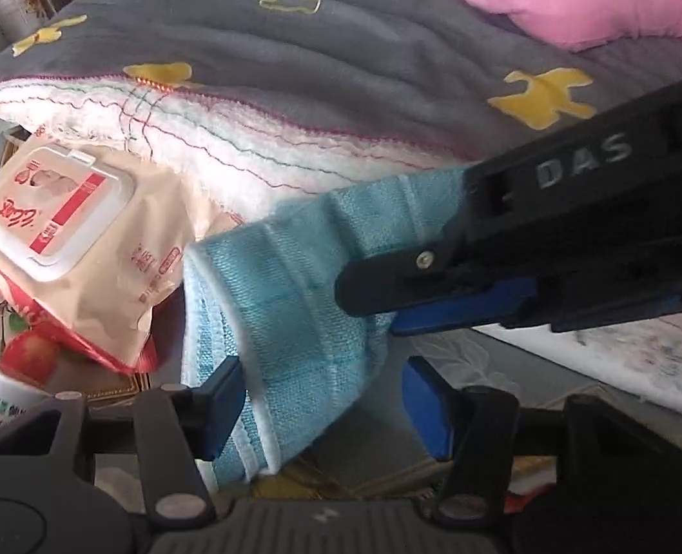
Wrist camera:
far object the surface at [48, 333] vs the surface at [232, 369] ... surface at [48, 333]
camera depth of the surface at [79, 453] (centimetres) ... 6.8
lens-to-surface at [592, 101] distance (centimetres) ... 23.4
the surface at [57, 86] depth from viewpoint (centimetres) ... 25.7
